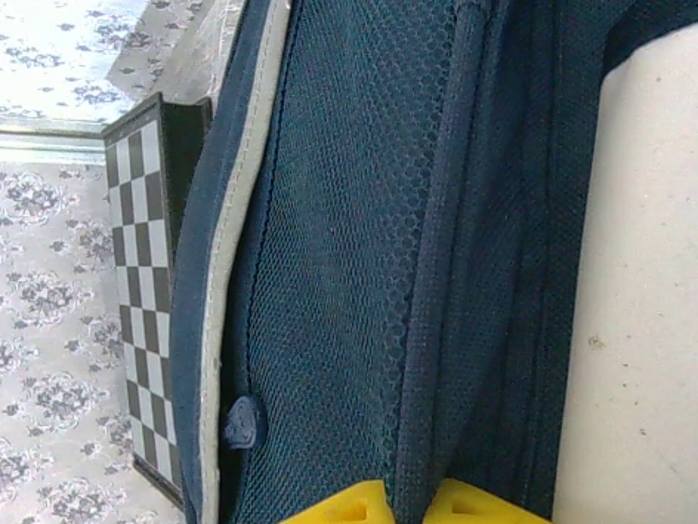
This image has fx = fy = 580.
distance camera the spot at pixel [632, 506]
The camera is 3.2 inches from the spot at pixel [632, 506].
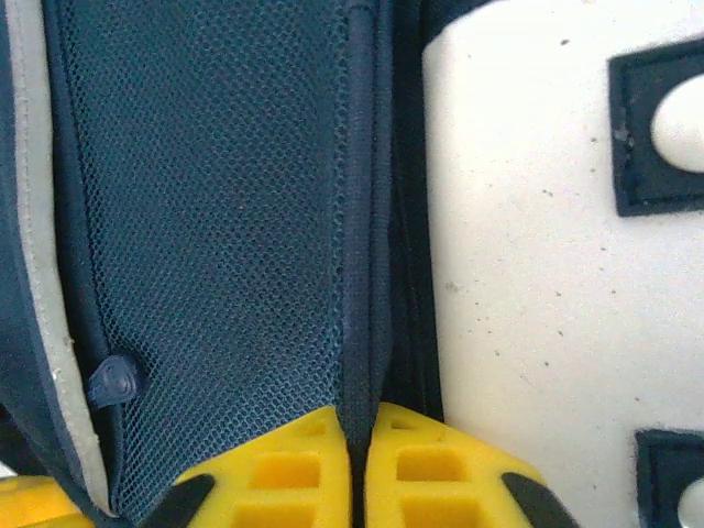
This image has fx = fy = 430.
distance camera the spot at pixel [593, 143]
The camera is 2.3 inches from the spot at pixel [593, 143].
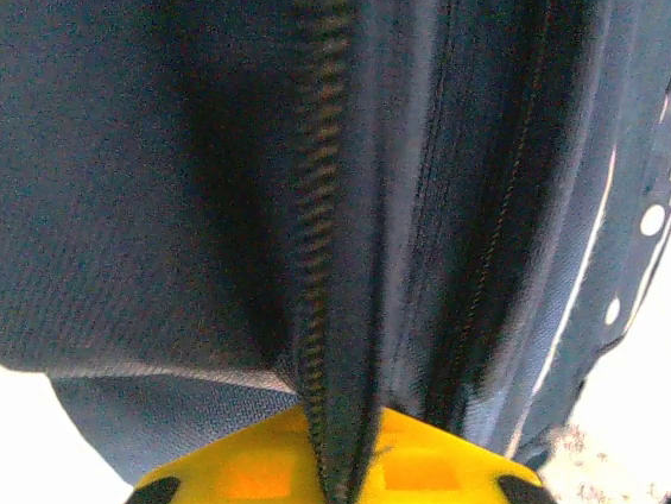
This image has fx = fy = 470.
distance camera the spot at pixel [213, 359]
The camera is 3.6 inches from the spot at pixel [213, 359].
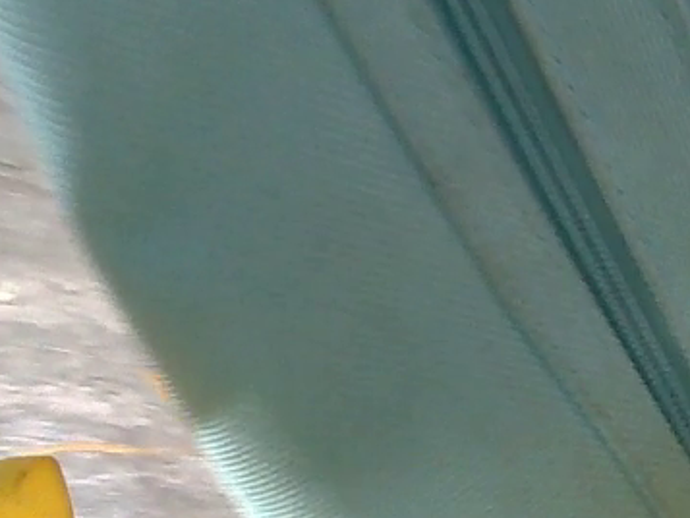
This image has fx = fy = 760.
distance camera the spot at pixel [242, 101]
The camera is 4.4 inches from the spot at pixel [242, 101].
